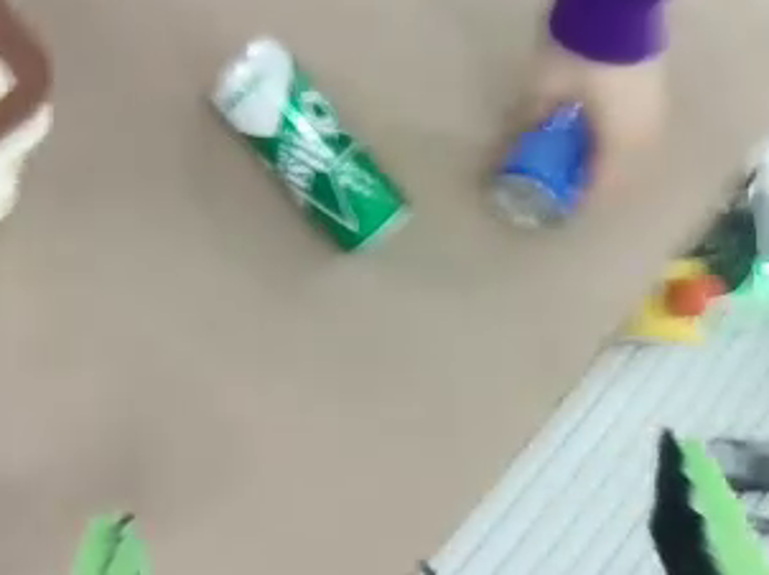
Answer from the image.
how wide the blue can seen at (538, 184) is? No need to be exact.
A gripper closing on the blue can seen at (538, 184) needs an opening of about 52 millimetres.
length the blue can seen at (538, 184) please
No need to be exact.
The maximum extent of the blue can seen at (538, 184) is roughly 92 millimetres.
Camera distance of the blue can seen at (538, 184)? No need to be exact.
From the lens, the blue can seen at (538, 184) is about 582 millimetres away.
